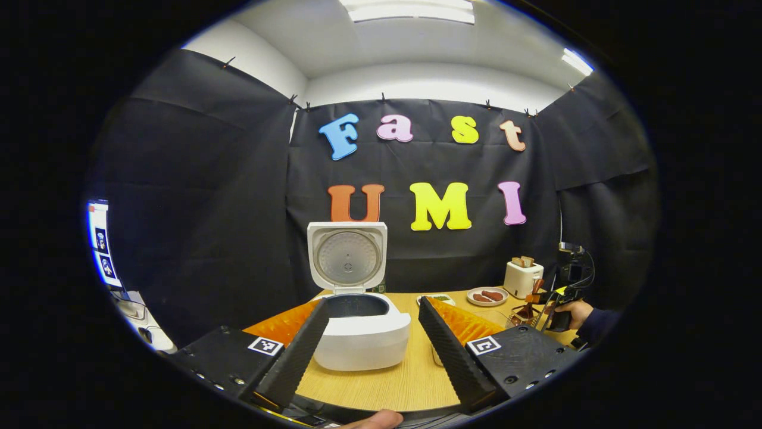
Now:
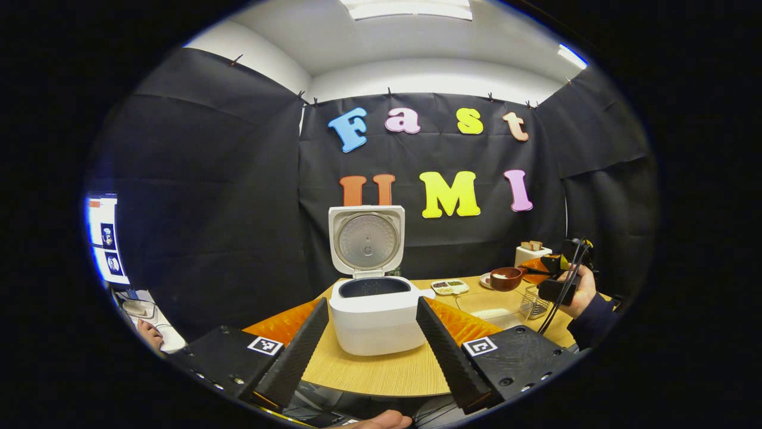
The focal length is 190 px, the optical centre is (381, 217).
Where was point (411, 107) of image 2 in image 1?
[404, 114]
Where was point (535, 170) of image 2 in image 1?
[530, 181]
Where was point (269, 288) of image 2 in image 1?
[254, 295]
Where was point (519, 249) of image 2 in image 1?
[509, 265]
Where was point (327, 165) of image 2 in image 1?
[316, 173]
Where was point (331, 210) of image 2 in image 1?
[310, 225]
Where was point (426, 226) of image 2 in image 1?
[414, 239]
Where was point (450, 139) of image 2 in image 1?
[444, 149]
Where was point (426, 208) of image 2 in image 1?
[415, 220]
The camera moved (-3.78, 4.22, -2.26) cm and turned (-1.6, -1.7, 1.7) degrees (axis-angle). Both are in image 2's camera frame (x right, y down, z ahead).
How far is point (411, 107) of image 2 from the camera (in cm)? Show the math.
Same point in image 1: (404, 114)
Lens distortion: too large to triangulate
Depth ≈ 109.6 cm
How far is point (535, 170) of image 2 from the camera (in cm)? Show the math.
Same point in image 1: (530, 181)
Lens distortion: too large to triangulate
Depth ≈ 95.4 cm
